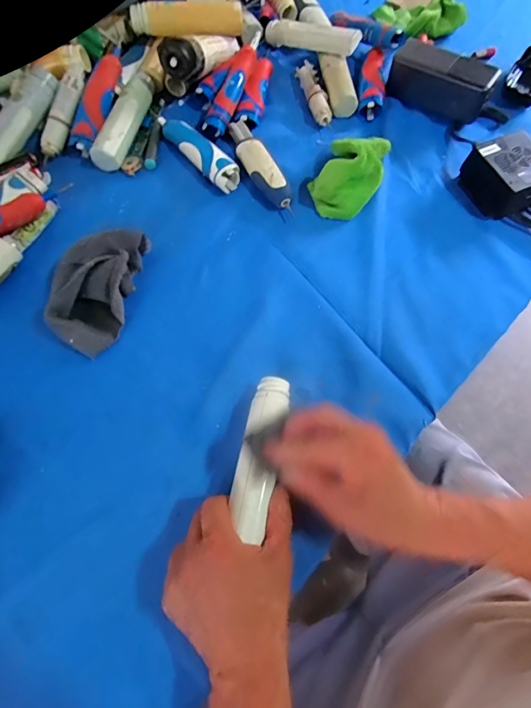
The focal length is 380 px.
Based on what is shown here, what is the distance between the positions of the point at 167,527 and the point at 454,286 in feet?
1.217

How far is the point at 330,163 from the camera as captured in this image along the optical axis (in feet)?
1.357

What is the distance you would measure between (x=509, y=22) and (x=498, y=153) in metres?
0.361

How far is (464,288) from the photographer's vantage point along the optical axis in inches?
16.15

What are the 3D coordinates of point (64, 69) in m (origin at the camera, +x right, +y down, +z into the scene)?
(-0.237, -0.338, 0.448)

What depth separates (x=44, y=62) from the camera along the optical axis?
44.5 centimetres

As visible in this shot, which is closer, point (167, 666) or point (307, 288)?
point (167, 666)

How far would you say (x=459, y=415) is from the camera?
98.0 centimetres

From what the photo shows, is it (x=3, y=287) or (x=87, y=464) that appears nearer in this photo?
(x=87, y=464)

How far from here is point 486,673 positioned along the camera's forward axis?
0.275 metres

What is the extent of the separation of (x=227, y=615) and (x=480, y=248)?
430 mm

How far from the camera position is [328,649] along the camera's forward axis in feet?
1.297

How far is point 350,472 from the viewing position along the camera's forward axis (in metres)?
0.277

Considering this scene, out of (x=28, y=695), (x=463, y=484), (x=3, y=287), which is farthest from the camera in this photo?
(x=463, y=484)

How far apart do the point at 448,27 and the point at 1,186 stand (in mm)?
639

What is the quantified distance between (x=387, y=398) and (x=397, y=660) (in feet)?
0.760

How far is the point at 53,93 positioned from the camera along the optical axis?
442mm

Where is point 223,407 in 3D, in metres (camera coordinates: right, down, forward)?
(-0.039, 0.050, 0.365)

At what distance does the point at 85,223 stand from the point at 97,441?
245 millimetres

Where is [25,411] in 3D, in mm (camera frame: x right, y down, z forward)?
(-221, 52, 362)

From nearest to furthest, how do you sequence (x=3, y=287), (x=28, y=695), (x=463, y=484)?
1. (x=28, y=695)
2. (x=3, y=287)
3. (x=463, y=484)

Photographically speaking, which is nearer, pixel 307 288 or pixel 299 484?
pixel 299 484

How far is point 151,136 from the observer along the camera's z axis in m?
0.464
